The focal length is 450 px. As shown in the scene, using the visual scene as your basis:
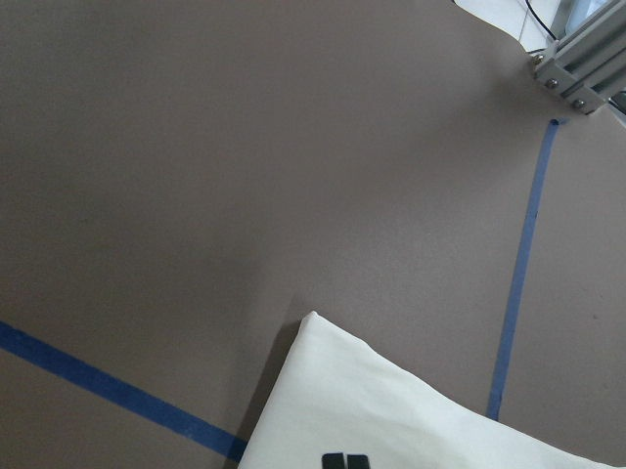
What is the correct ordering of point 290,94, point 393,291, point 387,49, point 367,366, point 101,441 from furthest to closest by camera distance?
point 387,49 → point 290,94 → point 393,291 → point 367,366 → point 101,441

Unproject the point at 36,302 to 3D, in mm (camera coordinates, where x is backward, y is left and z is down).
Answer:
(-216, 132, 31)

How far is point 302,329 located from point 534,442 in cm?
16.6

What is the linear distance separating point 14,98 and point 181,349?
163 mm

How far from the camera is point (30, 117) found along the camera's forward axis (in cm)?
24.5

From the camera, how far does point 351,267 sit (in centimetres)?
28.4

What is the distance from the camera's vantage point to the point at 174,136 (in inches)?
10.70

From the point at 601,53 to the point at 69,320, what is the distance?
1.413ft

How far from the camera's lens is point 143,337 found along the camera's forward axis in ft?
0.750

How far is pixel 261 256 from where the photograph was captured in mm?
266

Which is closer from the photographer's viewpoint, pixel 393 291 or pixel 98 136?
pixel 98 136

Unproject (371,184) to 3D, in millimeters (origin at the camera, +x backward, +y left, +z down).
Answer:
(-312, -40, -36)

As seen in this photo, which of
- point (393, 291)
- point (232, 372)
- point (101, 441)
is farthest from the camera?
point (393, 291)

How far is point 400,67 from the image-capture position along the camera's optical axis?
0.361 m

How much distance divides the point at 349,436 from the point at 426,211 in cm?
15.9

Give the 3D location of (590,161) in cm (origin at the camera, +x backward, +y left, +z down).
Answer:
(-40.8, -24.9, -6.8)

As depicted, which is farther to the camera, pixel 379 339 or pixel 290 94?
pixel 290 94

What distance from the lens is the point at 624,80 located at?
384 mm

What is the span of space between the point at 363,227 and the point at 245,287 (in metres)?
0.089

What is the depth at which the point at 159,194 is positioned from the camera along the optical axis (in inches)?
10.10

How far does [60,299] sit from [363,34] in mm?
285

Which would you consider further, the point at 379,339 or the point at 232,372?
the point at 379,339

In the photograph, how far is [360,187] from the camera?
0.308 meters
